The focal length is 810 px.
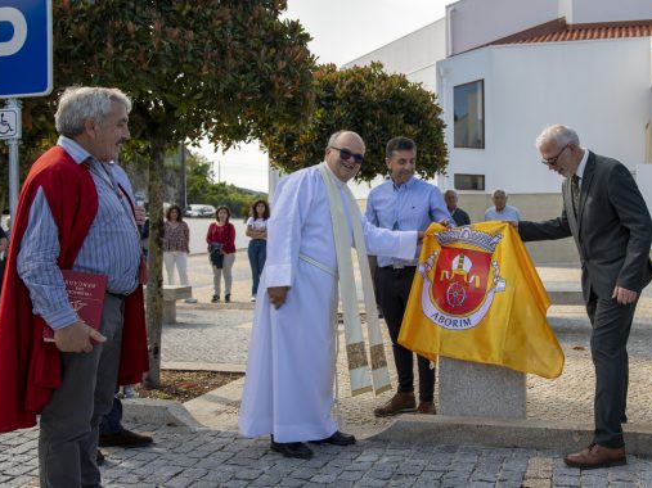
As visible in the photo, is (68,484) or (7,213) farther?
(7,213)

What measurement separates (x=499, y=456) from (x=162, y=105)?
3.95 m

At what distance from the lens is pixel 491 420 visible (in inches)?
199

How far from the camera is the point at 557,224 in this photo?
17.8 feet

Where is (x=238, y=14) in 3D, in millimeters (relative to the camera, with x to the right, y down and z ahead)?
(-687, -1804, 6351)

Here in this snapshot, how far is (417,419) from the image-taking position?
16.7ft

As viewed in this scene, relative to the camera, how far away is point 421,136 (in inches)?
581

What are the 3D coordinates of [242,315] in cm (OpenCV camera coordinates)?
(-137, 117, 1326)

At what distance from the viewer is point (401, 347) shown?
6.02 meters

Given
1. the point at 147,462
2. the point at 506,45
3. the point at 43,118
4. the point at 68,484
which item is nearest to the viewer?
the point at 68,484

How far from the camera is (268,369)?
5.03 metres

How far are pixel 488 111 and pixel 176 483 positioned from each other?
82.0ft

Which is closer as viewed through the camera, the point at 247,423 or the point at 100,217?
the point at 100,217

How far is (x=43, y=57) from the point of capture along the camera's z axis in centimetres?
522

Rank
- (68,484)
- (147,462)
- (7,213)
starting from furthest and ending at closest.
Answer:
(7,213)
(147,462)
(68,484)

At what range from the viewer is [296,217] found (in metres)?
4.99

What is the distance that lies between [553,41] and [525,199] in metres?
5.67

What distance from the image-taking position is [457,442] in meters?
5.01

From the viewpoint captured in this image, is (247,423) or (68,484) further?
(247,423)

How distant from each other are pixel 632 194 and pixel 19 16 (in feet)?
13.0

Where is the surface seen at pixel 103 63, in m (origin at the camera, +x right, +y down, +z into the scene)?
(-1.58, -1.28, 5.76)

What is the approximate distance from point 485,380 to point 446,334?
0.39 meters

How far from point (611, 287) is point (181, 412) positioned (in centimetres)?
302
